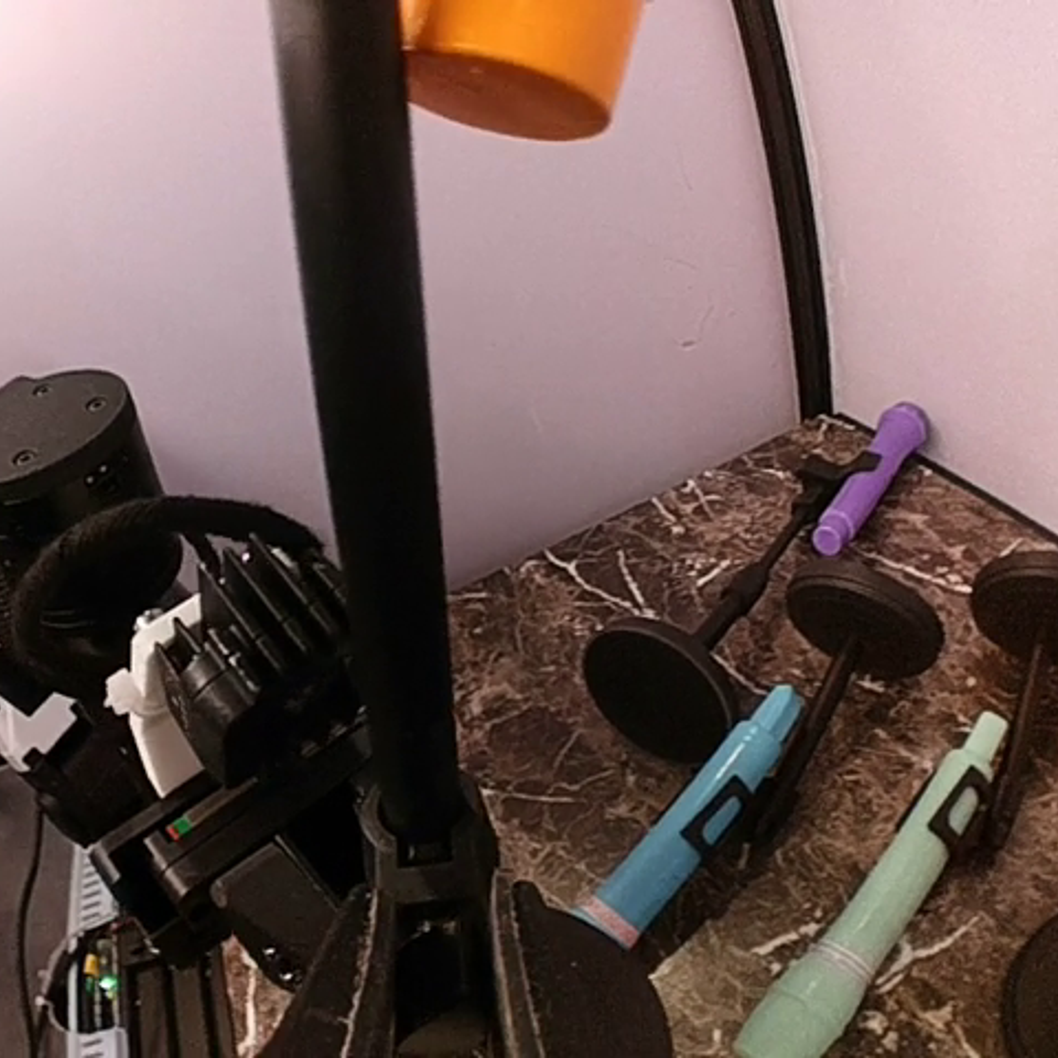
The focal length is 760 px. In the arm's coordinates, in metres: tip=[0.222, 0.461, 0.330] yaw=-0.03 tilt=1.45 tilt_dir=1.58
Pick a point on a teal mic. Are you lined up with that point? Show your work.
Teal mic: pixel (805, 1012)
Going straight down, the gripper lands: below the image
Offset right in the image ≈ 0.093 m
Offset up in the image ≈ 0.059 m
Image right, in the arm's axes = (cos(yaw), sin(yaw)) = (cos(-0.03), sin(-0.03)) = (1.000, -0.030)
Image up, in the arm's axes = (-sin(yaw), cos(yaw)) = (0.030, 1.000)
Move = offset right × image right + offset up × image up = 0.093 × (1.000, -0.030) + 0.059 × (0.030, 1.000) = (0.095, 0.056) m
Target = tip + move = (0.222, 0.461) + (0.095, 0.056) = (0.317, 0.517) m
Length of the move = √(0.095² + 0.056²) = 0.110 m
Lined up (within 0.02 m)? 0.110 ≥ 0.02, so no
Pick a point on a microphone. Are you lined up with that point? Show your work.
Microphone: pixel (688, 832)
Going straight down, the gripper lands: below the image
Offset right in the image ≈ 0.058 m
Offset up in the image ≈ 0.170 m
Image right, in the arm's axes = (cos(yaw), sin(yaw)) = (cos(-0.03), sin(-0.03)) = (1.000, -0.030)
Image up, in the arm's axes = (-sin(yaw), cos(yaw)) = (0.030, 1.000)
Move = offset right × image right + offset up × image up = 0.058 × (1.000, -0.030) + 0.170 × (0.030, 1.000) = (0.063, 0.168) m
Target = tip + move = (0.222, 0.461) + (0.063, 0.168) = (0.285, 0.629) m
Length of the move = √(0.063² + 0.168²) = 0.179 m
Lined up (within 0.02 m)? 0.179 ≥ 0.02, so no
